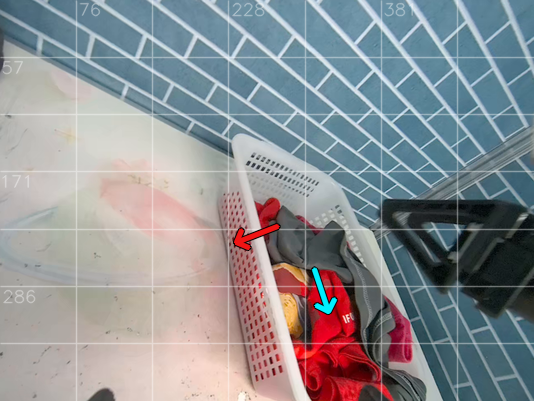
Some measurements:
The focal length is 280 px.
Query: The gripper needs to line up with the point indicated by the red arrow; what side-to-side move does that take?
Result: Looks like 0.8 cm right.
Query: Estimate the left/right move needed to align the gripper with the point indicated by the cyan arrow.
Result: About 11.9 cm right.
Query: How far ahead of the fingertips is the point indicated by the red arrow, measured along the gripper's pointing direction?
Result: Looks like 28.4 cm.
